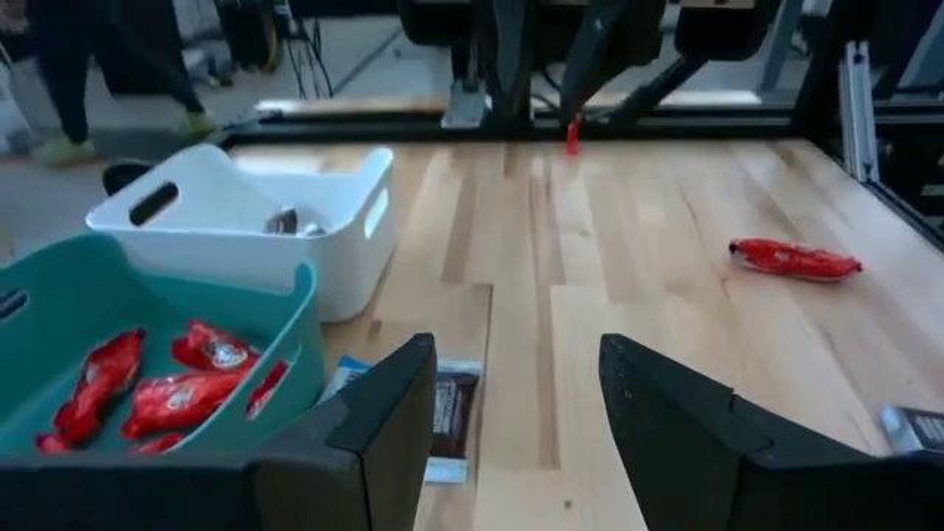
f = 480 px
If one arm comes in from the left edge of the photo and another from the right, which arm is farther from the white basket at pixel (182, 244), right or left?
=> right
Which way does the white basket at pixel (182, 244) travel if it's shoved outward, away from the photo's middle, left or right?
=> left
